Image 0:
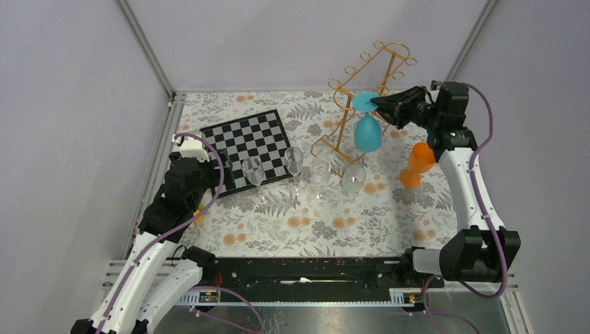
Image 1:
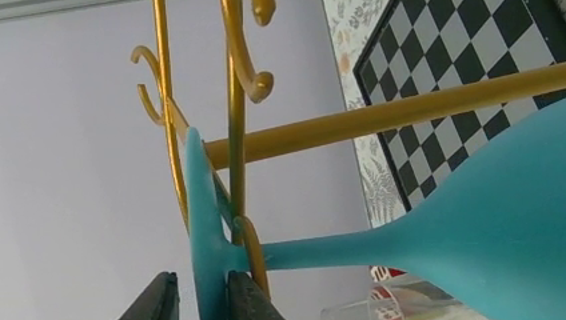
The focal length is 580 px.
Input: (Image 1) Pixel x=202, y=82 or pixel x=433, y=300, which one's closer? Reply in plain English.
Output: Looking at pixel x=433, y=300 and pixel x=202, y=82, what sits nearer the lens is pixel x=433, y=300.
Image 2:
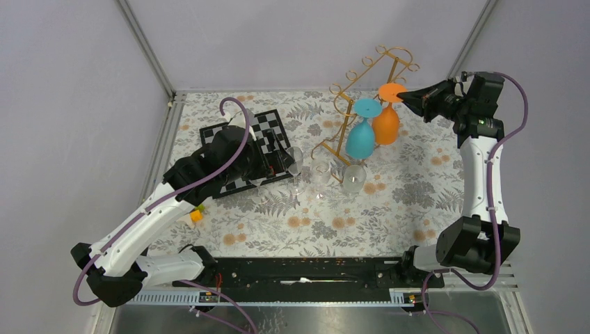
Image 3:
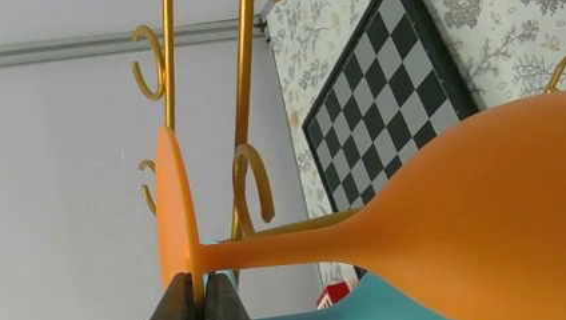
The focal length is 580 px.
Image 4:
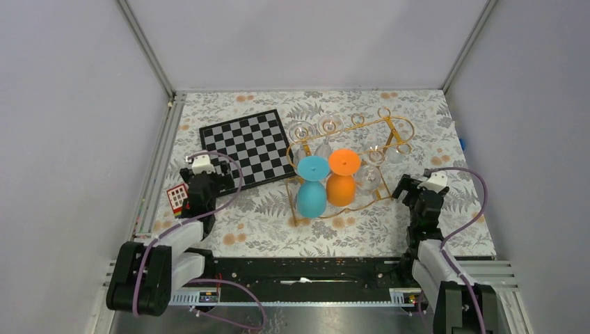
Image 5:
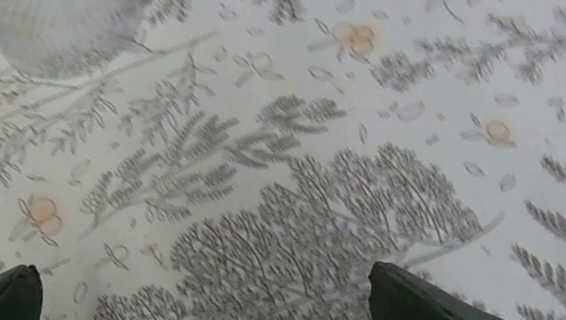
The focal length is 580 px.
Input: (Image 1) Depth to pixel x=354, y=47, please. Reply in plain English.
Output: Seen from the camera, pixel x=354, y=47 lies at a depth of 84 centimeters.
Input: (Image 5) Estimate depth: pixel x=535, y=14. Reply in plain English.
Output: Relative to the camera, pixel x=535, y=14 sits at a depth of 26 centimeters.
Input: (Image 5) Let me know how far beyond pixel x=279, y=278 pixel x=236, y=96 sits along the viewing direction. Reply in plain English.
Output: The camera's distance to pixel x=236, y=96 is greater than its distance to pixel x=279, y=278 by 3 centimeters.
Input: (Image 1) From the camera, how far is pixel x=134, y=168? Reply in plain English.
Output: Looking through the camera, pixel x=134, y=168 is about 90 centimeters away.
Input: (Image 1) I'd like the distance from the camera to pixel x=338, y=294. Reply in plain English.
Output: Seen from the camera, pixel x=338, y=294 lies at a depth of 97 centimeters.
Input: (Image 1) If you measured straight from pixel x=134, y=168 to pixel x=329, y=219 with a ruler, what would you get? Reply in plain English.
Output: Pixel x=134, y=168 and pixel x=329, y=219 are 33 centimeters apart.
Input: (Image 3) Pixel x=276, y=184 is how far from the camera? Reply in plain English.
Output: From the lens, pixel x=276, y=184 is about 107 centimeters away.
